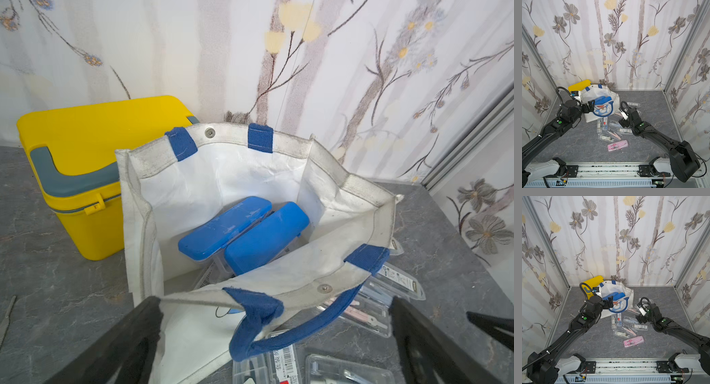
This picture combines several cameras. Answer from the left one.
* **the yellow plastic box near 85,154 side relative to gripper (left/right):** left
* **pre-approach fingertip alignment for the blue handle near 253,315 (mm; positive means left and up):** +14, -56
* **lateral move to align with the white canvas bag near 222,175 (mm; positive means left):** +78
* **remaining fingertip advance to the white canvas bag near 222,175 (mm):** 241
